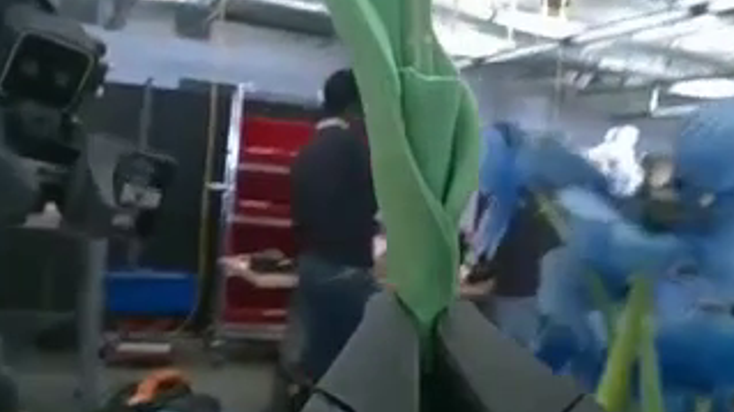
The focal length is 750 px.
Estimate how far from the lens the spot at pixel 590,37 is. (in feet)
14.7 feet.
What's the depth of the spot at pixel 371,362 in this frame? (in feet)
0.3 feet.
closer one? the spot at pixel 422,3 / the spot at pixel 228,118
The spot at pixel 422,3.
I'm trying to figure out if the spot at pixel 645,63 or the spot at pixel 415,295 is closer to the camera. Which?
The spot at pixel 415,295.
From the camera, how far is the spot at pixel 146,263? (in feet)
12.5 feet.
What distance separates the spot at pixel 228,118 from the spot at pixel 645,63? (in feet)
8.2 feet.
